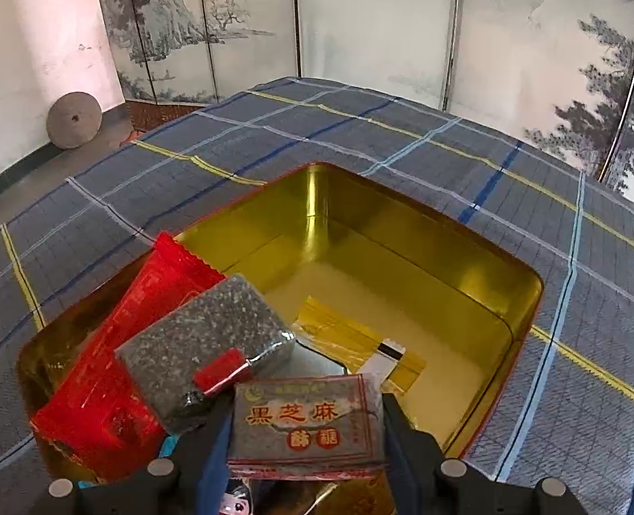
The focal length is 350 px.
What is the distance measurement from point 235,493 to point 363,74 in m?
1.136

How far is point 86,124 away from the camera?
2167 mm

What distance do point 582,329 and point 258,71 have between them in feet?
4.362

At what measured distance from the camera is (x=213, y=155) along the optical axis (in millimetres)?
368

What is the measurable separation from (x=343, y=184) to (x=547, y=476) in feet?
0.732

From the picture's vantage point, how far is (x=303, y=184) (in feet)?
0.808

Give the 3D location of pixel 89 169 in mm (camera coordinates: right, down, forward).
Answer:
(-297, -128, 383)

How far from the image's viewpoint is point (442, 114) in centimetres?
49.1

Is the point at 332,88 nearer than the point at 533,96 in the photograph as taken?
Yes

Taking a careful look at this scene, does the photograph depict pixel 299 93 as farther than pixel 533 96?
No

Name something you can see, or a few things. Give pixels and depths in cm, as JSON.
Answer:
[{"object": "red label", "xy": [221, 372], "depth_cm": 10.7}, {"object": "yellow sachet", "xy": [358, 336], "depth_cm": 16.8}, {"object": "flat black-sesame packet", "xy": [306, 421], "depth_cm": 9.6}, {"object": "red packet", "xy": [96, 380], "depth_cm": 11.6}]

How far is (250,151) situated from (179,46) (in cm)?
140.0

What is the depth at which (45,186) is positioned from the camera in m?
1.794

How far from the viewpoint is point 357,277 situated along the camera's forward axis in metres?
0.229

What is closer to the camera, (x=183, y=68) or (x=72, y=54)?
(x=183, y=68)

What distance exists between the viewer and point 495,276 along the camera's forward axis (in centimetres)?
18.8

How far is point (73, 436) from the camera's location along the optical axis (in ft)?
0.343

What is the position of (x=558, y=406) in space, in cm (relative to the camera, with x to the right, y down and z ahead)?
(14.4, 8.1, 15.6)
